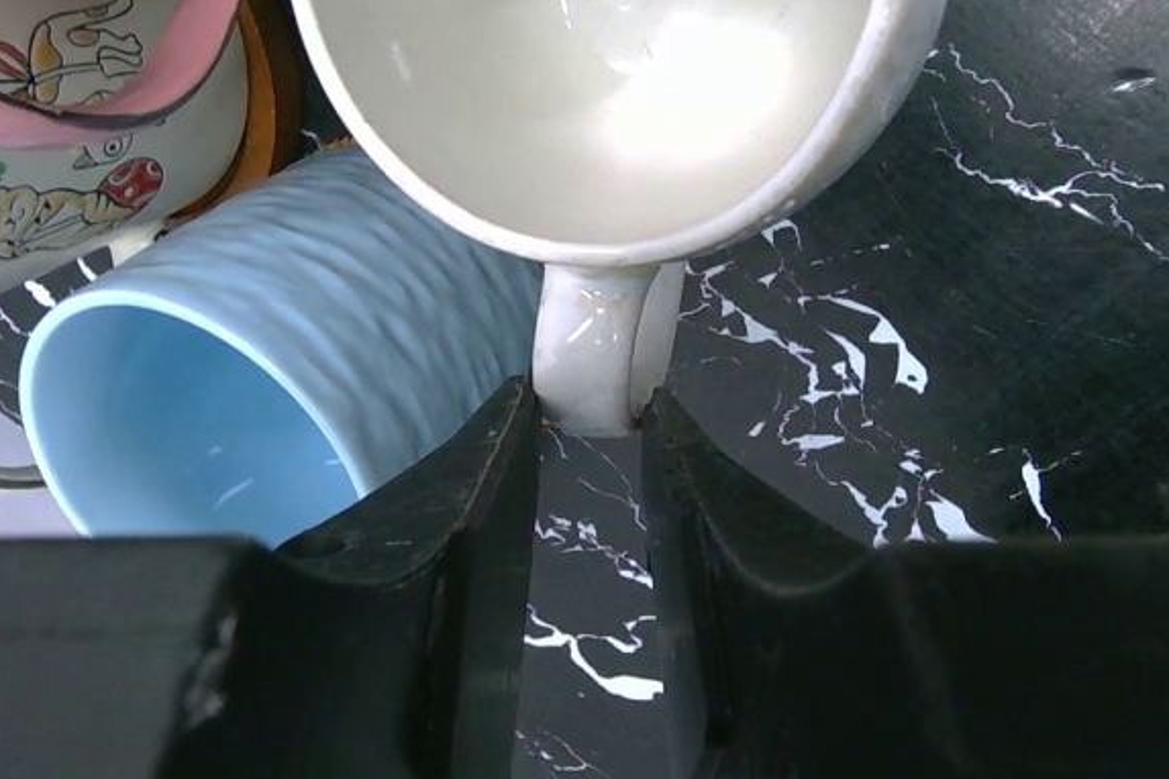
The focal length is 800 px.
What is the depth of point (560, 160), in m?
0.126
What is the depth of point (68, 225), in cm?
17.6
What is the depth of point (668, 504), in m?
0.090
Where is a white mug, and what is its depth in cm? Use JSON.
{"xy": [643, 23], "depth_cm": 13.0}
